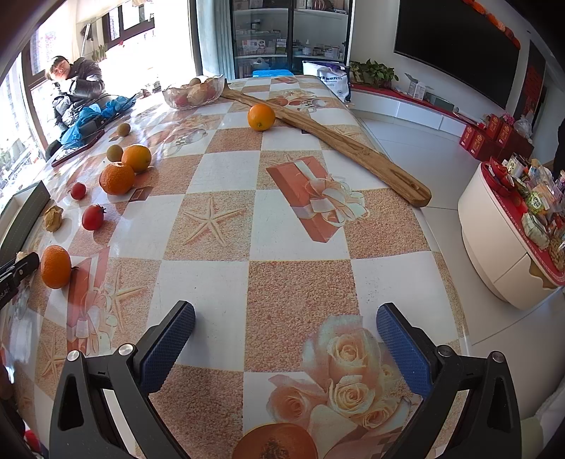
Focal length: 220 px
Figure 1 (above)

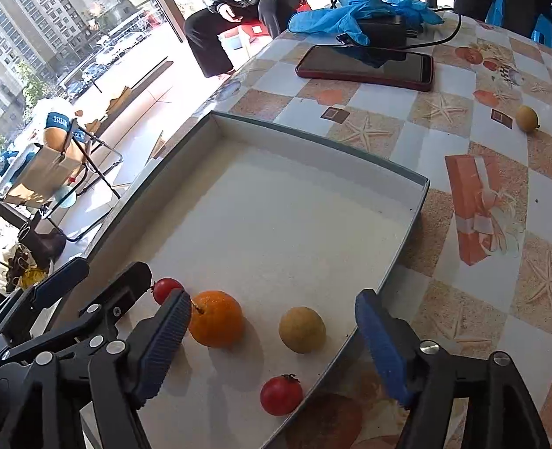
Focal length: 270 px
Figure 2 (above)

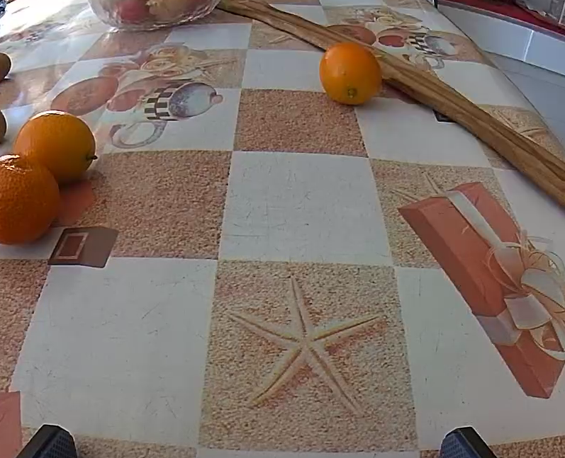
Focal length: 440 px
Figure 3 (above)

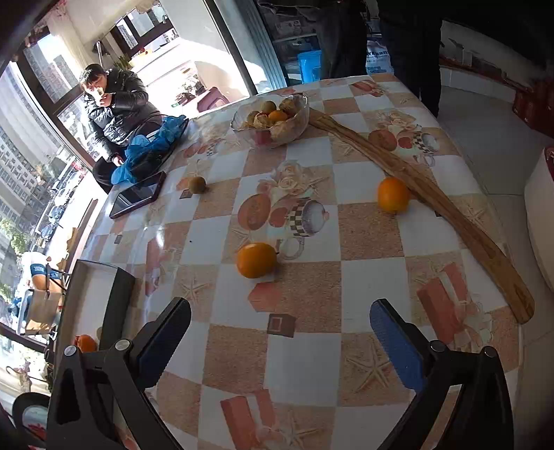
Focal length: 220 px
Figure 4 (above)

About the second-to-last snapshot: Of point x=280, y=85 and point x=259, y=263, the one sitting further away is point x=280, y=85.
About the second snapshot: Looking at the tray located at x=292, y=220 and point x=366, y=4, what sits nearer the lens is the tray located at x=292, y=220.
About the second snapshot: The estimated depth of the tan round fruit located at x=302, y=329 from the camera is 13.6 centimeters.
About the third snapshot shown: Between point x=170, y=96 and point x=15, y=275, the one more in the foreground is point x=15, y=275.
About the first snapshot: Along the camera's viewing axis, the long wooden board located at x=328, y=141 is 21.0 centimeters out.
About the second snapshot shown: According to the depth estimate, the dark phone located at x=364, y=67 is 25.9 centimeters from the camera.
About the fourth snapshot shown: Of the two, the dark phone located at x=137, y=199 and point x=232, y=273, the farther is the dark phone located at x=137, y=199.
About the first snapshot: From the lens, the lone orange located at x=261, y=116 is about 22.3 centimeters away.
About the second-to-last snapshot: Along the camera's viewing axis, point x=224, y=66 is 27.0 centimeters out.
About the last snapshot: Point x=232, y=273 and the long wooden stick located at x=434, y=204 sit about 22.4 centimeters from each other.
